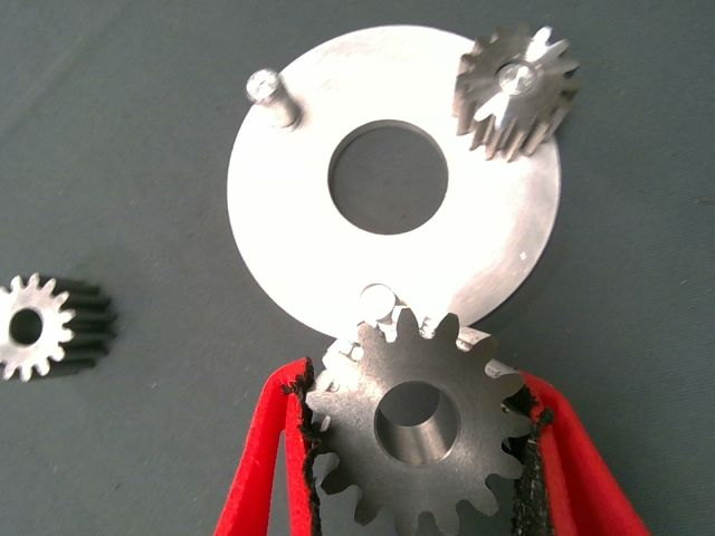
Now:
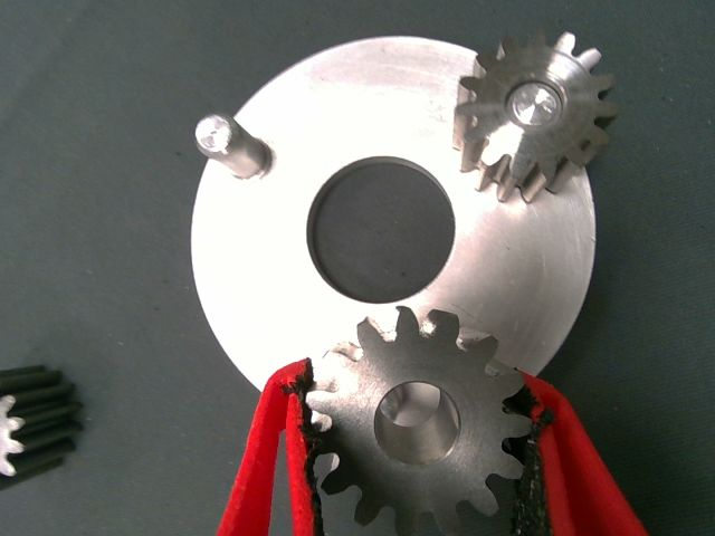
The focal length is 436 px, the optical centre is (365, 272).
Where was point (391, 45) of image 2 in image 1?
[404, 32]
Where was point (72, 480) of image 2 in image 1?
[103, 381]
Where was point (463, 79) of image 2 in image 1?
[463, 56]
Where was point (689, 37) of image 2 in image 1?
[638, 47]
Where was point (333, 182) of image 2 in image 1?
[350, 139]
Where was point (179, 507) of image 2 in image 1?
[199, 405]
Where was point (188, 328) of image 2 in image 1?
[217, 254]
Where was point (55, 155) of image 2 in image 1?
[107, 103]
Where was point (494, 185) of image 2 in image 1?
[482, 146]
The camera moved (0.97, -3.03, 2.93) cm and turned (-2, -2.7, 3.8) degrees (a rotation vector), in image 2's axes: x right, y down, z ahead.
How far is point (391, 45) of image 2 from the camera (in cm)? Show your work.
Match in image 1: (404, 32)
Lens distortion: small
With the camera's turn undone = (404, 32) rotated by (2, 2.7, -3.8) degrees = (409, 8)
Parallax in y = 8 - 45 = -37 px
Pixels from centre = 8 - 272 = -264 px
Depth = (focal length * move down - pixels from centre * move ahead) / parallax = (436 * (-3.03) - (-264) * 2.93) / (-37) = (-1321.08 - (-773.52)) / (-37) = -547.56 / (-37) = 14.8 cm
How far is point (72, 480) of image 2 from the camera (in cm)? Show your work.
Match in image 1: (103, 381)
Lens distortion: small
With the camera's turn undone = (103, 381) rotated by (2, 2.7, -3.8) degrees = (139, 378)
Parallax in y = 378 - 480 = -102 px
Pixels from centre = 378 - 272 = 106 px
Depth = (focal length * move down - pixels from centre * move ahead) / parallax = (436 * (-3.03) - 106 * 2.93) / (-102) = (-1321.08 - 310.58) / (-102) = -1631.66 / (-102) = 16.0 cm
